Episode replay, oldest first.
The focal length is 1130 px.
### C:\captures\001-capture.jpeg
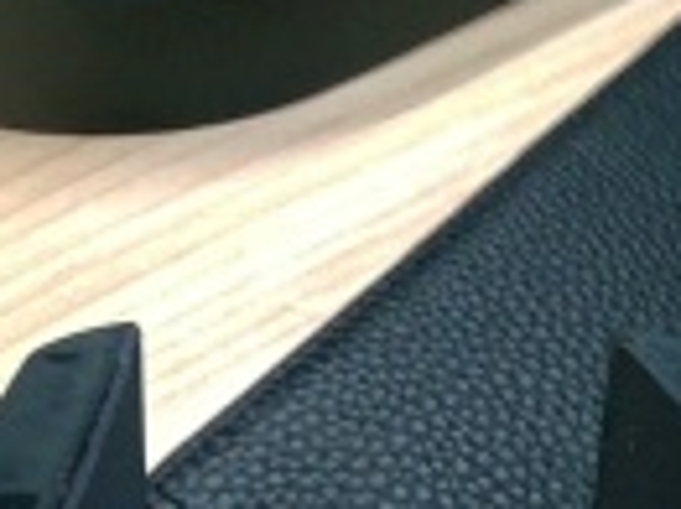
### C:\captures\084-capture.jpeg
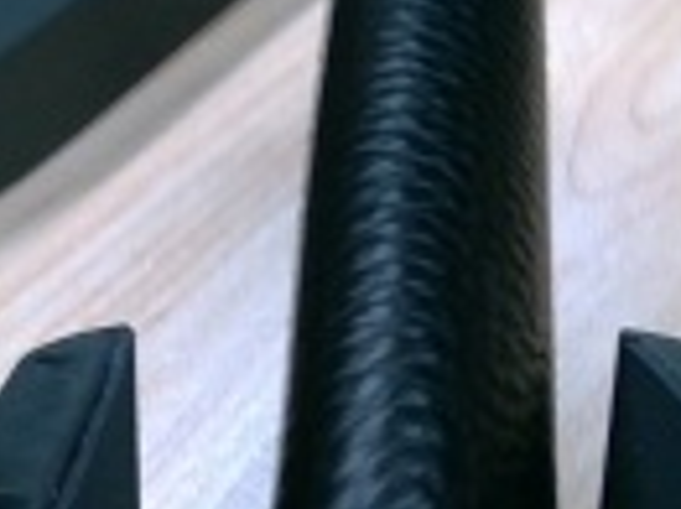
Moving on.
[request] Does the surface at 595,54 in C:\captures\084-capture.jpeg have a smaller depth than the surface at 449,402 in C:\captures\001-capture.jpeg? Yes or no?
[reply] no
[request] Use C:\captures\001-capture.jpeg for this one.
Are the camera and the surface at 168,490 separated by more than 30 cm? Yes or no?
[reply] no
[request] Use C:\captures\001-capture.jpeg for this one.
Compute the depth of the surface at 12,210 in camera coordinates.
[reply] approx. 19.9 cm
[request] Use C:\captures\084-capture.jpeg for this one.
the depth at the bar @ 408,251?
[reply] approx. 8.8 cm
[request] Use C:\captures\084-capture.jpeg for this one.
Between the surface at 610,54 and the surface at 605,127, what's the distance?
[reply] approx. 2.1 cm
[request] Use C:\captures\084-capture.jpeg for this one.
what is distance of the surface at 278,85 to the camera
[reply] approx. 24.1 cm
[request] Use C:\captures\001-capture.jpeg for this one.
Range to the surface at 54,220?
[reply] approx. 19.7 cm
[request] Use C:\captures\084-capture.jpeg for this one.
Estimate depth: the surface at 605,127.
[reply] approx. 22.4 cm
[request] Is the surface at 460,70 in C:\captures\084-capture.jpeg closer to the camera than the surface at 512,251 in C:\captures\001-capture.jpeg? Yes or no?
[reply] yes
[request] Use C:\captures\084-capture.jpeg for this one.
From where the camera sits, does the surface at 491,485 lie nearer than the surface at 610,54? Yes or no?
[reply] yes
